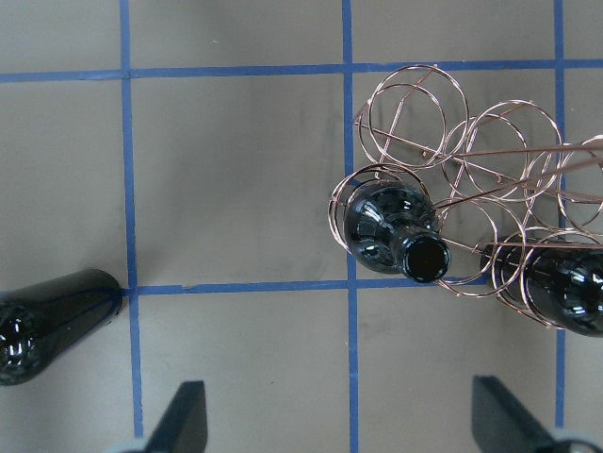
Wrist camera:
I need the actual distance from the spot at (424, 19) to the spot at (7, 55), not the on-screen one. I need it in centimeters. Answer in JSON.
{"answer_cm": 45.7}
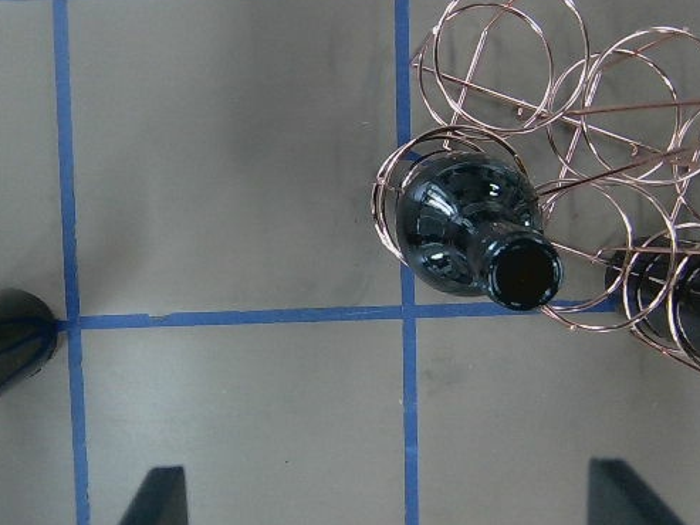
I need the actual distance from the spot at (40, 501) to the spot at (338, 348), not the on-screen one. I need it in centimeters. Answer in JSON.
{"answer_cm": 25.0}
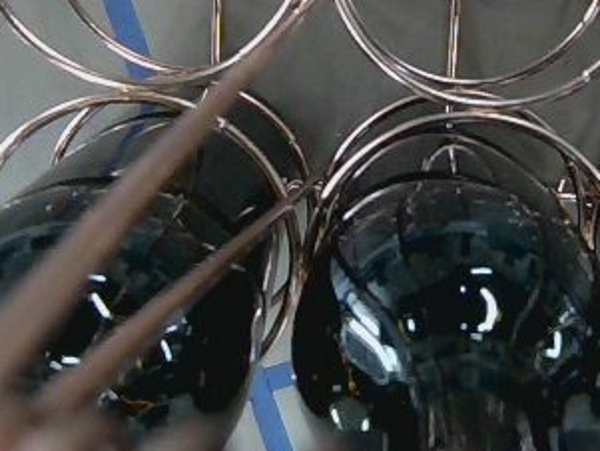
I need the actual distance from the spot at (361, 6) to the spot at (313, 418), not the on-screen one. I need it in centimeters. Answer in JSON.
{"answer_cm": 19.4}
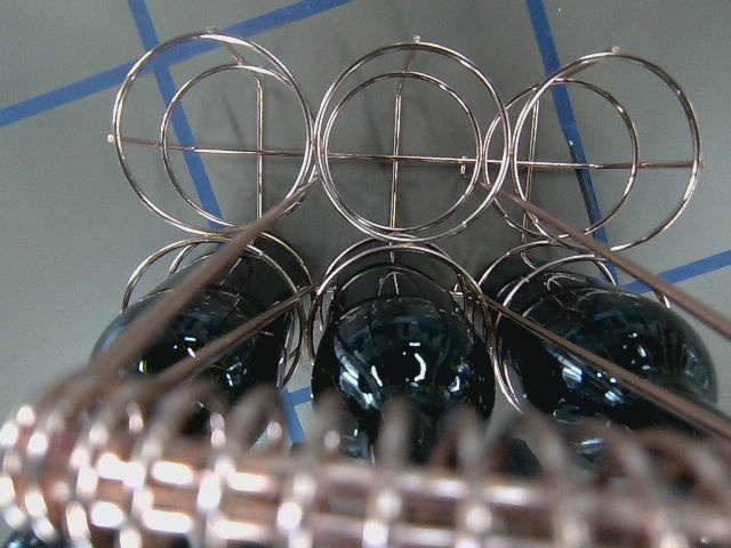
I need the actual distance from the spot at (554, 379) to the spot at (214, 176), not the on-screen one. I need it in centimeters. Answer in JSON.
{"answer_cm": 24.6}
